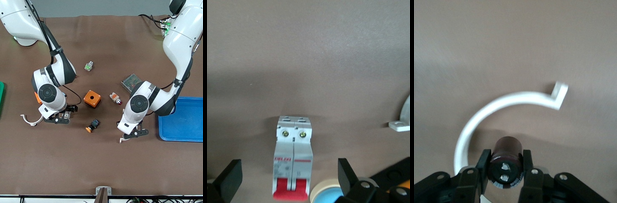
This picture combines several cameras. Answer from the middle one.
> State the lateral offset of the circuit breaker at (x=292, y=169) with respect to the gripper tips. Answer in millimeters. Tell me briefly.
For the circuit breaker at (x=292, y=169): 4 millimetres to the right.
